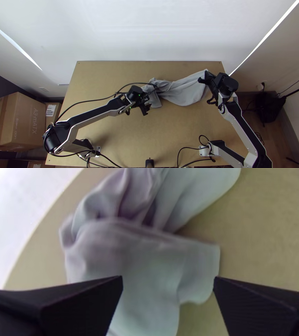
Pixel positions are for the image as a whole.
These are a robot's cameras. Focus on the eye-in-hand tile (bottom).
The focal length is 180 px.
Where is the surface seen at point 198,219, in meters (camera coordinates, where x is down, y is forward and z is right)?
(-0.046, 0.251, 0.071)

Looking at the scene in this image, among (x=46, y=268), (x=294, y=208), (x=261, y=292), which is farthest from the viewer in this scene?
(x=46, y=268)

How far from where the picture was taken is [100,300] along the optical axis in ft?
0.28

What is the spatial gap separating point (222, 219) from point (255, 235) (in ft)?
0.17

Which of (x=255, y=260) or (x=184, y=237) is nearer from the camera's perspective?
(x=255, y=260)

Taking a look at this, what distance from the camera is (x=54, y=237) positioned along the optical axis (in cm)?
33.9

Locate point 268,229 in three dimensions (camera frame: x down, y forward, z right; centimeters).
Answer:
(-2.9, 20.8, 16.4)

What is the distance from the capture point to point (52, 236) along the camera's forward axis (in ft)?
1.13

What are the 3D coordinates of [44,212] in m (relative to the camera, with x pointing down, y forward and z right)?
(-0.093, 0.404, -0.277)

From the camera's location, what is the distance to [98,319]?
84 mm

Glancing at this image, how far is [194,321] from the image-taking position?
0.625 ft

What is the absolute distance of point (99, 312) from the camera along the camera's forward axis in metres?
0.09

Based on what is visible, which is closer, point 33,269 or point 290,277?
point 290,277

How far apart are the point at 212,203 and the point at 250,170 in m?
0.12

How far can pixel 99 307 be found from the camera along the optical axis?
85 millimetres

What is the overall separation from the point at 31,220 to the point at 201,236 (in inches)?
15.97

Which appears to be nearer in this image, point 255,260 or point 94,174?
point 255,260

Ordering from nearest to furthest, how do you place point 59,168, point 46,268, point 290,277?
1. point 290,277
2. point 46,268
3. point 59,168

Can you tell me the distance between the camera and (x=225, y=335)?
0.562 feet

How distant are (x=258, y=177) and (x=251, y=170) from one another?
0.02 m

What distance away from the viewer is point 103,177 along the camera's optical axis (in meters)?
0.39

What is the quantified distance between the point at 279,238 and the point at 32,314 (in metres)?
0.26

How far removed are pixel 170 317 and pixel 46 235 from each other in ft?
1.08
